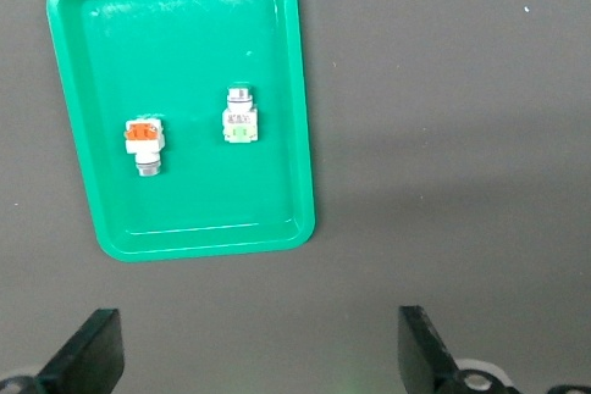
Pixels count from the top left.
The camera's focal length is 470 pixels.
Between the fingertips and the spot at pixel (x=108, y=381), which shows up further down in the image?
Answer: the spot at pixel (x=108, y=381)
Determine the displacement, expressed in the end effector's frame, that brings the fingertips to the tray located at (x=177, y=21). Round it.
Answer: left: 12 centimetres, then up: 18 centimetres, then forward: 38 centimetres
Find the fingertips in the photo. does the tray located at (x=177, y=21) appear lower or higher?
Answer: higher
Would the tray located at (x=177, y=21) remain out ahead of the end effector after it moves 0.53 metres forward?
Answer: no
